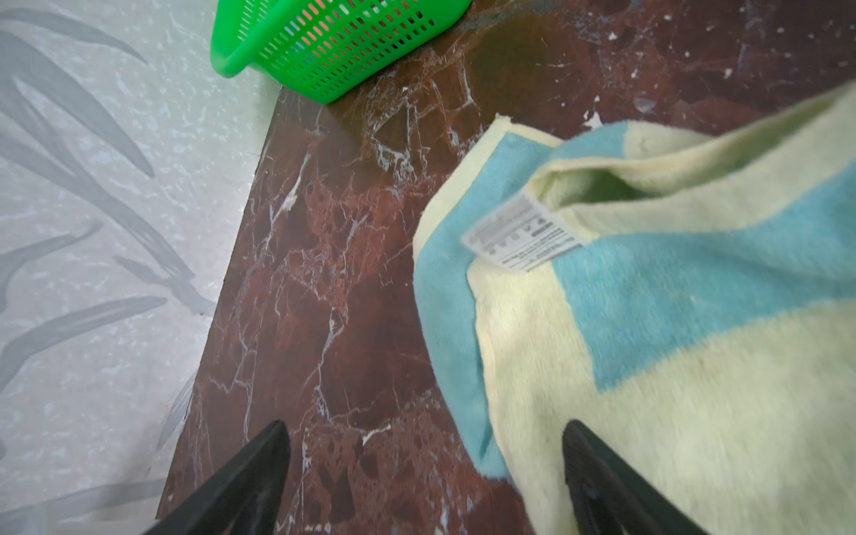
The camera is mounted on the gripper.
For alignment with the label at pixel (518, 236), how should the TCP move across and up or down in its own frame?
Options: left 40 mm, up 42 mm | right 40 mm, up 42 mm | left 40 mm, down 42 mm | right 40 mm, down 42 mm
right 40 mm, up 42 mm
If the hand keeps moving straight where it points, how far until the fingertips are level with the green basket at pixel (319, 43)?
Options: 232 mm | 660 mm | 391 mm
232 mm
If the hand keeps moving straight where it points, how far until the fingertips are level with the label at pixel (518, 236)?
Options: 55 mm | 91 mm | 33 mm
55 mm
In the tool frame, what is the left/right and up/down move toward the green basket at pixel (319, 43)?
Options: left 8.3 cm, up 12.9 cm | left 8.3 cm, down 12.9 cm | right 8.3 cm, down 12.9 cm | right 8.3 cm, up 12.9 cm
left 8.3 cm, up 12.9 cm
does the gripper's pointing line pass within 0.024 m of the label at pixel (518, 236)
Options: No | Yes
No
